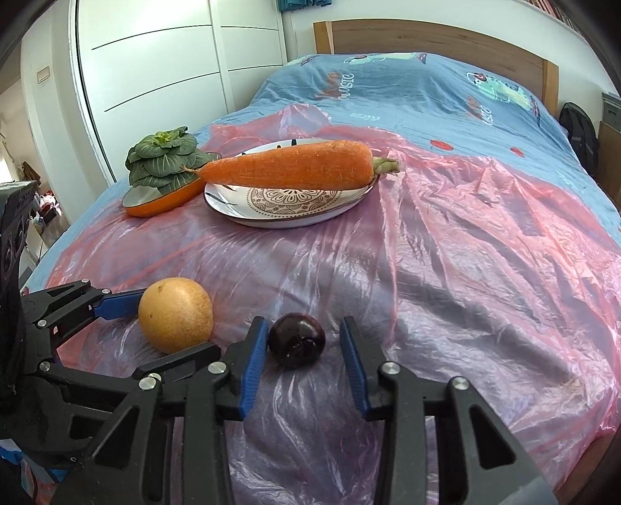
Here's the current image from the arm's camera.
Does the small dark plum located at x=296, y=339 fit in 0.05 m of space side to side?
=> Yes
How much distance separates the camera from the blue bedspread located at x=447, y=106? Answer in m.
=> 0.549
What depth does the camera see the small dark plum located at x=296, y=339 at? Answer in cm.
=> 10.9
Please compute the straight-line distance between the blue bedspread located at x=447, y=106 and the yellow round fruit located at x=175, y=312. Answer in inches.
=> 34.3
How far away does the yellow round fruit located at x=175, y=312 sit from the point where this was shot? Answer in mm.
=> 118
